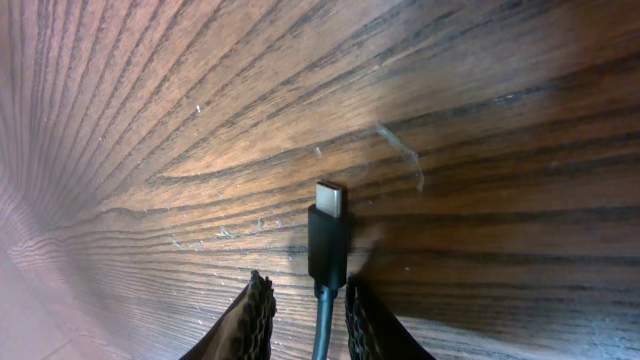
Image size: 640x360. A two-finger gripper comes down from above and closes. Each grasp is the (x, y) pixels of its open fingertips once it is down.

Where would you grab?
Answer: [[274, 231], [410, 256]]

